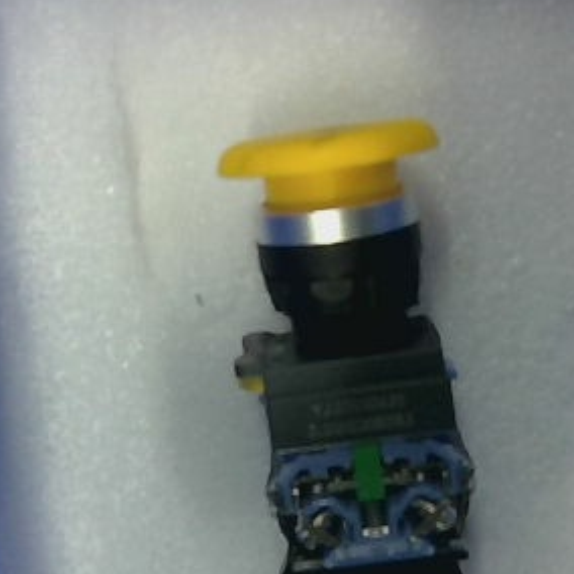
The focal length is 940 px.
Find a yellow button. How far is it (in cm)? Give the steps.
Pixel: (332, 166)
Edges: (325, 130), (334, 206)
Apparent span = sqrt((334 - 325)**2 + (206 - 130)**2) = 77 px
Real span ~ 1.3 cm
Distance from the camera = focal length * real span / apparent span = 940 * 1.3 / 77 = 15.9 cm
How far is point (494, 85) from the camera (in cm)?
18.1
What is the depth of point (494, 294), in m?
0.187
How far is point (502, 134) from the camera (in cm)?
18.2
